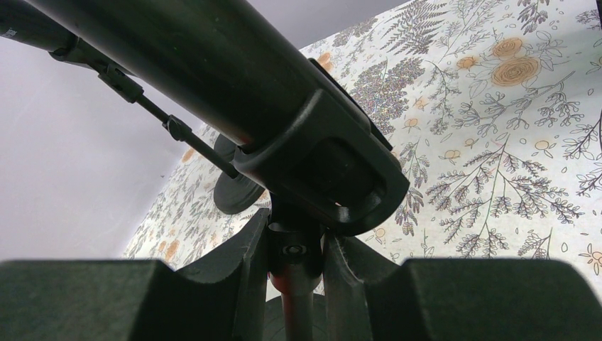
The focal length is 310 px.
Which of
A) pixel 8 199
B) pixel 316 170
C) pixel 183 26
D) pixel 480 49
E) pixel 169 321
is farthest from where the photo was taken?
pixel 8 199

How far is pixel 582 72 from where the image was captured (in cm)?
25.5

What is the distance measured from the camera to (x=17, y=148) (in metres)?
0.510

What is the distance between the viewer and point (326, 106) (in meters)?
0.075

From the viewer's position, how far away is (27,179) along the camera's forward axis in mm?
517

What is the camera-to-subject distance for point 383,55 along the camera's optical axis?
0.449 metres

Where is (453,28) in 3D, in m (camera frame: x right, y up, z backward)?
(0.194, 0.186, -0.387)

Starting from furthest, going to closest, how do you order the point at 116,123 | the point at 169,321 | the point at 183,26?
the point at 116,123 → the point at 183,26 → the point at 169,321

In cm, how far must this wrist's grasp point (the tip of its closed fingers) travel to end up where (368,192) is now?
6.6

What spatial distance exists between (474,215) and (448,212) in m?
0.020

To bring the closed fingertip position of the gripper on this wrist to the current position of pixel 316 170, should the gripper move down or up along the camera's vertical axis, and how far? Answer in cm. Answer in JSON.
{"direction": "up", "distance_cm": 1.9}

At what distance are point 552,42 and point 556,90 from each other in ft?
0.213

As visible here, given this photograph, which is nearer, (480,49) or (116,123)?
(480,49)

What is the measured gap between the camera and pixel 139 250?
55.8 cm

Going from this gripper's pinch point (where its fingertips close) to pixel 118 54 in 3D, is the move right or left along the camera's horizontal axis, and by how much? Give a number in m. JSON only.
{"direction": "left", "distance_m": 0.036}

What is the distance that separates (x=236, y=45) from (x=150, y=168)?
2.267ft

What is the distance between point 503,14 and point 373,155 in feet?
1.265

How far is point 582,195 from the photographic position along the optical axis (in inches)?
8.11

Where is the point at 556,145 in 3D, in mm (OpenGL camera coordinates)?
(197, 21, -234)

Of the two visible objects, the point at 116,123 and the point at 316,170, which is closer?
the point at 316,170

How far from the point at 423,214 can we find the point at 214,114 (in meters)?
0.238

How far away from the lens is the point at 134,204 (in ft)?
2.113

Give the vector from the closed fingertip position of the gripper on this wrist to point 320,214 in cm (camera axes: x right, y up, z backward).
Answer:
(0.7, 0.7, 5.9)

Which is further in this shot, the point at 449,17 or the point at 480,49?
the point at 449,17

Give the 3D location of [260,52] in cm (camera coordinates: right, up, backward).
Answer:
(-1.0, 2.8, -7.0)

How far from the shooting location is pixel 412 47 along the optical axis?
41.7 centimetres

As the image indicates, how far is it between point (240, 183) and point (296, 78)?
0.380 metres
